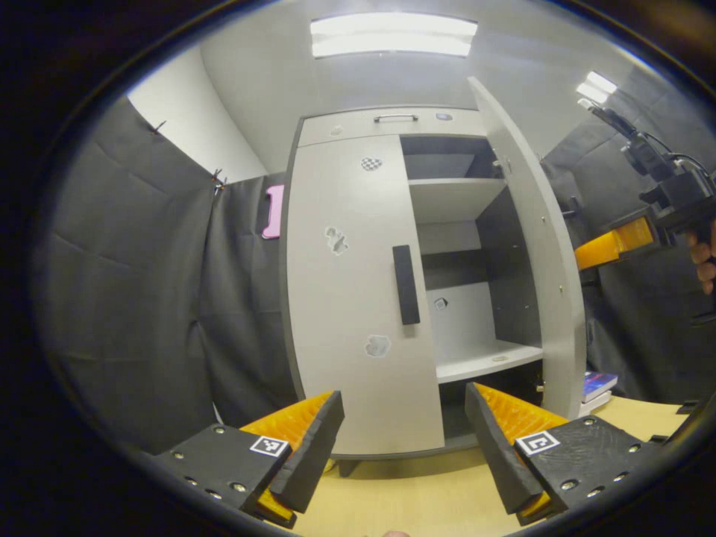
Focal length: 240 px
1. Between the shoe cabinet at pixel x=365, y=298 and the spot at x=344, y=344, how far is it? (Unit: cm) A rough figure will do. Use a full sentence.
The 3D distance between the spot at x=344, y=344 and the shoe cabinet at pixel x=365, y=298 comes to 11 centimetres.
